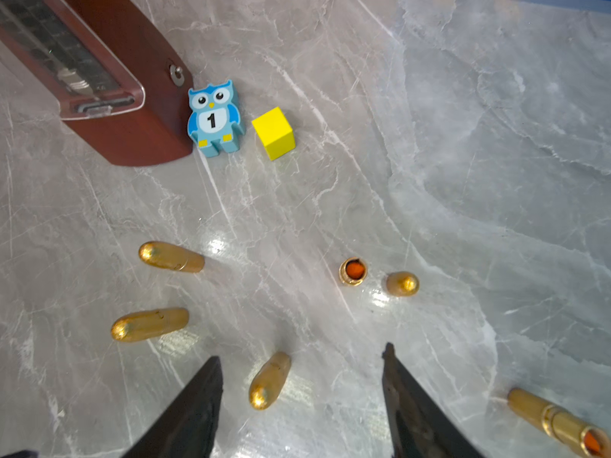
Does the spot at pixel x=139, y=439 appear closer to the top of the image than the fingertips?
no

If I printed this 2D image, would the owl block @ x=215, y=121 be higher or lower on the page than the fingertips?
higher

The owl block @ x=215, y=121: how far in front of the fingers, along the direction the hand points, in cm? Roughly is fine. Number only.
21

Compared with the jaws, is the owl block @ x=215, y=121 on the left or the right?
left

